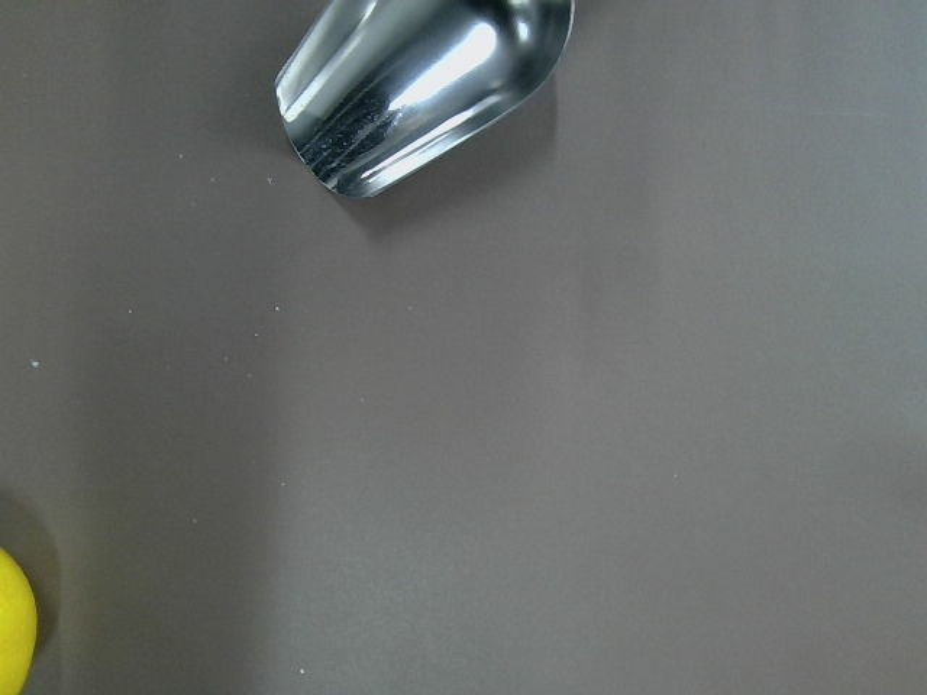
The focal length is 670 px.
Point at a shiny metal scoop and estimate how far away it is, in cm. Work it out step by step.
Pixel: (391, 80)
Endpoints: (278, 98), (525, 98)
Size in pixels = 525 − 278 = 247 px
Physical size ≈ 11.5 cm
Distance = focal length × physical size / size in pixels = 670 × 11.5 / 247 = 31.2 cm
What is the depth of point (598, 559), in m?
0.343
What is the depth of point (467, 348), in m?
0.336
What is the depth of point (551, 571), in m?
0.341
